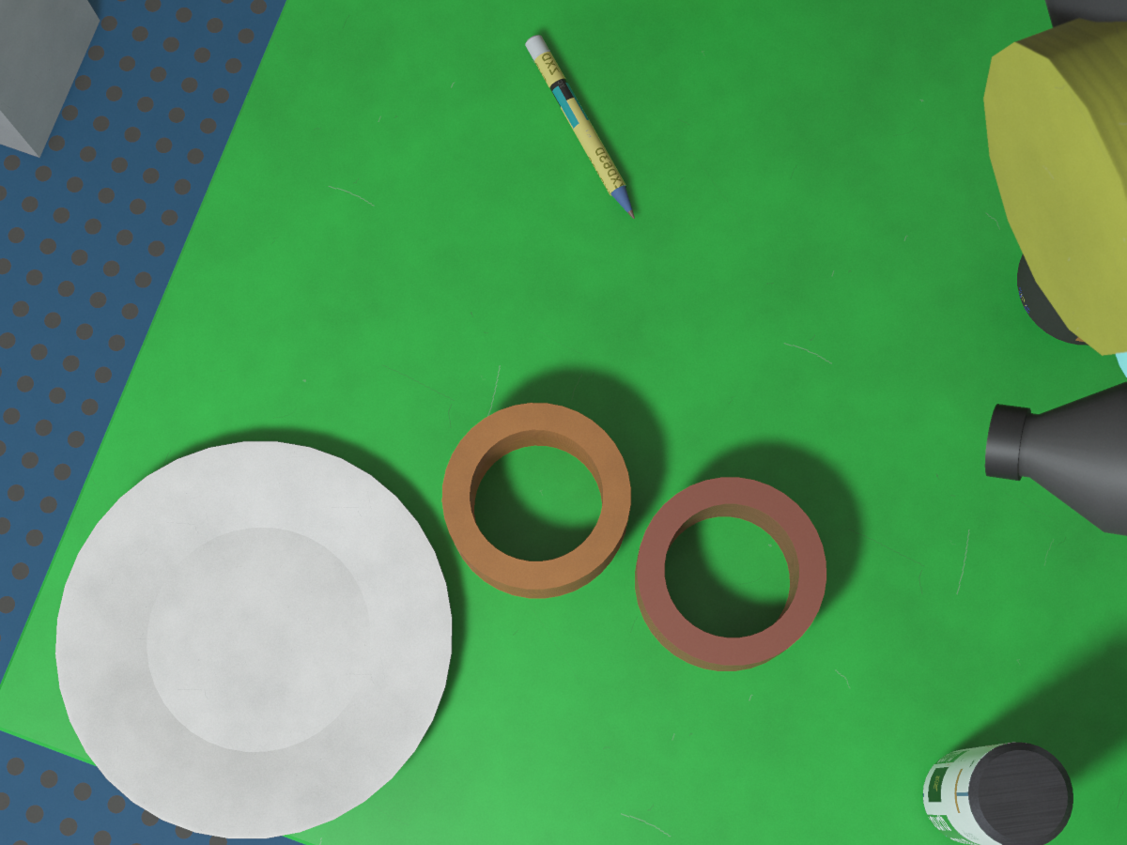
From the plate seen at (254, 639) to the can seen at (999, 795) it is 431 millimeters.
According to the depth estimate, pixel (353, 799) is 1043 millimeters from the camera.
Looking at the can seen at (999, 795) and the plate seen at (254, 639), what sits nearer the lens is the can.
